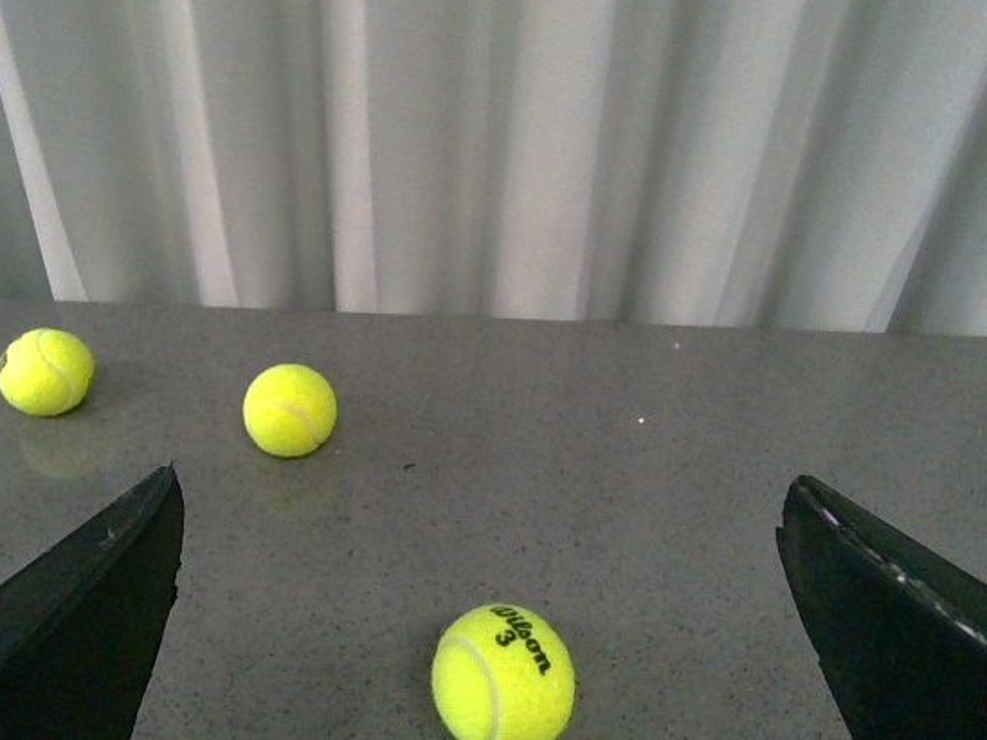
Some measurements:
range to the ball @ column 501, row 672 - 31.6 cm.
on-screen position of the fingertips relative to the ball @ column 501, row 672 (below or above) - Above.
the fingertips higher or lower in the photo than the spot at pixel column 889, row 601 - Higher.
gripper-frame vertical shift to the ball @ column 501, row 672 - Down 22.0 cm.
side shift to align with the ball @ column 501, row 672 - Right 3.1 cm.
